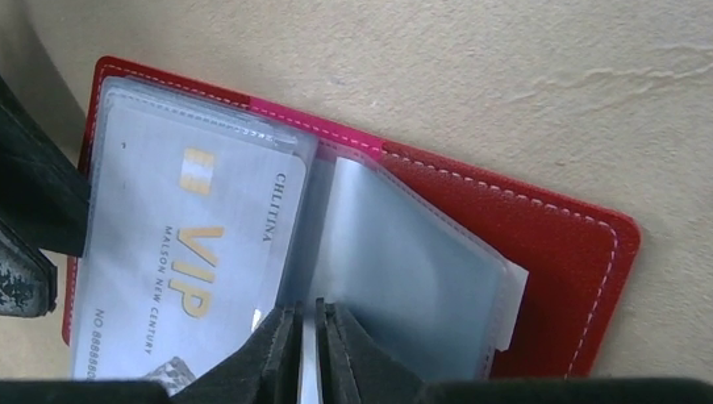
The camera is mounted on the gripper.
Point (378, 166) is farther from the camera than point (242, 355) by 43mm.
The estimated distance from point (176, 67) to point (19, 262) is 74mm.
Between point (140, 137) and point (703, 359), the greater distance from the camera belongs to point (140, 137).
Point (176, 67) is at a depth of 169mm.
